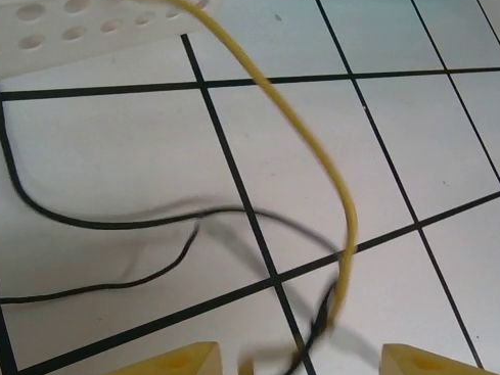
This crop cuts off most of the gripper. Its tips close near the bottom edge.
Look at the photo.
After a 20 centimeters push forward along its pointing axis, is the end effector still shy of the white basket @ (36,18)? No.
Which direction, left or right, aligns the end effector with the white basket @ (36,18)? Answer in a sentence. To bring the tool in line with the white basket @ (36,18), nudge it left.
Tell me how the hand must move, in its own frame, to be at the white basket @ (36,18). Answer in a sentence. Move the gripper 8.9 centimeters left, 7.2 centimeters up and 8.1 centimeters forward.
